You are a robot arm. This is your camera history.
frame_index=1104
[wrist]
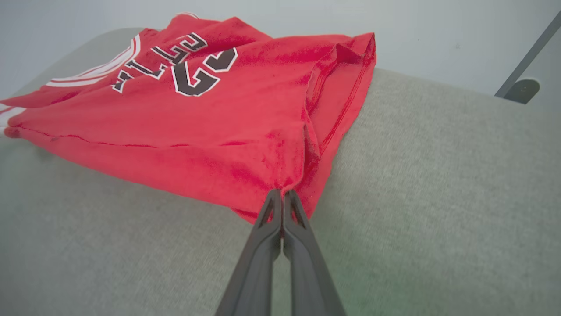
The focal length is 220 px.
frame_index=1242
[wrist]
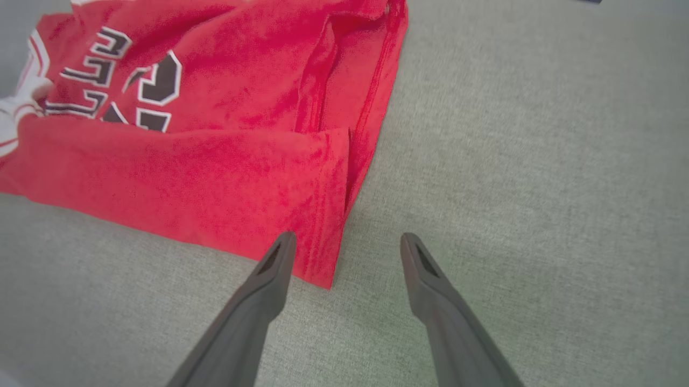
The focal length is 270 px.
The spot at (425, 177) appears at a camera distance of 180 mm.
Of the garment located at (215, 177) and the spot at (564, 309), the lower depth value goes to the spot at (564, 309).
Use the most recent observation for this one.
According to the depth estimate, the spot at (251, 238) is 178 mm from the camera.
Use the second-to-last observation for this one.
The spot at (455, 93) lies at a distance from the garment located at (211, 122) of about 271 mm.
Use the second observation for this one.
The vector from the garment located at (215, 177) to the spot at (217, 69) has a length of 96 mm.
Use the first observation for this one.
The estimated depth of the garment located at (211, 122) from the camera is 220 mm.
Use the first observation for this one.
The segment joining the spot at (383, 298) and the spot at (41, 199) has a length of 353 mm.
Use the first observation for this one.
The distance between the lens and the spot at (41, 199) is 231 mm.
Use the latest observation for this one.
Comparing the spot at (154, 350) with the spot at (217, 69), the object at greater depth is the spot at (217, 69).
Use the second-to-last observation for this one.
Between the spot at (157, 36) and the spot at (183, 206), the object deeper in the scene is the spot at (157, 36).
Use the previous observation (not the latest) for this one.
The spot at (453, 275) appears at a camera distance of 137 mm.
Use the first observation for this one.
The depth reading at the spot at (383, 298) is 136 mm.
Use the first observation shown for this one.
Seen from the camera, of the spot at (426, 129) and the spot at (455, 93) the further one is the spot at (455, 93).
